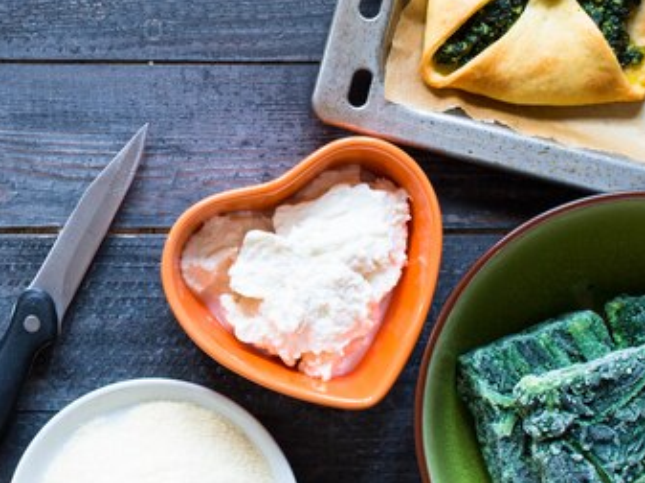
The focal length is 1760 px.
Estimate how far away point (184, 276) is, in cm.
75.5
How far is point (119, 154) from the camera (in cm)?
77.4
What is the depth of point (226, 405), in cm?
75.7
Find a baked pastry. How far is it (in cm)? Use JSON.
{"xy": [529, 12], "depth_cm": 74.8}
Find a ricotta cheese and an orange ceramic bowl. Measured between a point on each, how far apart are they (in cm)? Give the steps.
Ricotta cheese: pixel (307, 271), depth ≈ 73.2 cm
Orange ceramic bowl: pixel (400, 299), depth ≈ 74.6 cm
Offset across the image ≈ 4.3 cm
Depth offset = 74.6 - 73.2 = 1.4 cm
Distance = √(offset across the image² + depth offset²) = √(4.3² + 1.4²) = 4.5 cm
